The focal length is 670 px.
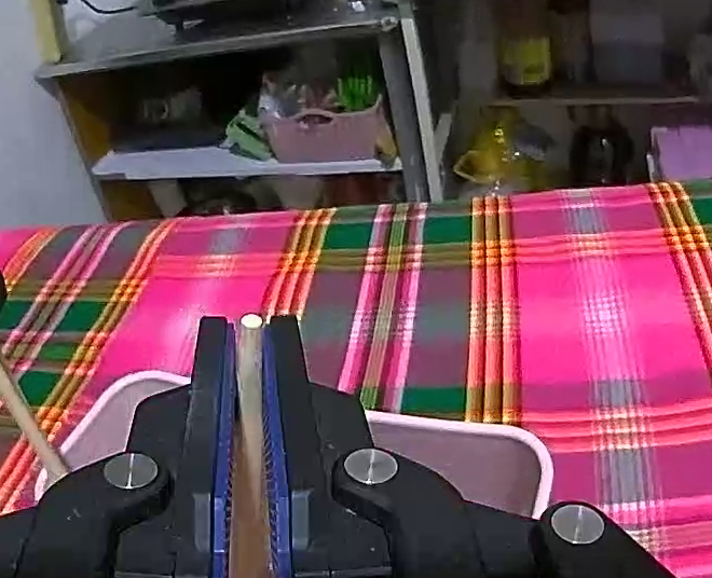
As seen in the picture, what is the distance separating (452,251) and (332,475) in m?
0.402

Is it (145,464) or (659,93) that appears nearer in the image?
(145,464)

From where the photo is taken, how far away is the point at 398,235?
1.641ft

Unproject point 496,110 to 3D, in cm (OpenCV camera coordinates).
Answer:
(32.0, -38.3, 142.0)

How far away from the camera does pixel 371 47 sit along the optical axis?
3.581 feet

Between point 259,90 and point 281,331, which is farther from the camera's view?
point 259,90

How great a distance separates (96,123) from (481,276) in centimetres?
113.6

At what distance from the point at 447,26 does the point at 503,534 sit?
1.277m

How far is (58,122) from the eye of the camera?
1.254m

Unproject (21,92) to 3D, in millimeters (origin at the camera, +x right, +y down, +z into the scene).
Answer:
(-651, -373, 1138)

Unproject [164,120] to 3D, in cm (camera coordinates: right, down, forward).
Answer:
(-40.0, -35.1, 132.1)

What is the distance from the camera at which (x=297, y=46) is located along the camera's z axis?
1150mm

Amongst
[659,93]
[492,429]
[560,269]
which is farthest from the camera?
[659,93]

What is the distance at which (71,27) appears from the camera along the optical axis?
123.0cm

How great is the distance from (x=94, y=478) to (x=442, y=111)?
3.948ft

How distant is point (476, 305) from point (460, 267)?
0.042 metres

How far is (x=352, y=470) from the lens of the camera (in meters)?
0.084

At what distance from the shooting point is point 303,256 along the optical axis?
501mm

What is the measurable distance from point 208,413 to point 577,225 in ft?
1.385

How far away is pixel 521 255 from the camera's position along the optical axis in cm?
45.8

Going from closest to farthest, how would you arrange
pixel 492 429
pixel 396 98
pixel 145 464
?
pixel 145 464 → pixel 492 429 → pixel 396 98

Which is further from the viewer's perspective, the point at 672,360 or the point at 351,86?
the point at 351,86

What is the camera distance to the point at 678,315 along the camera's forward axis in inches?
14.92
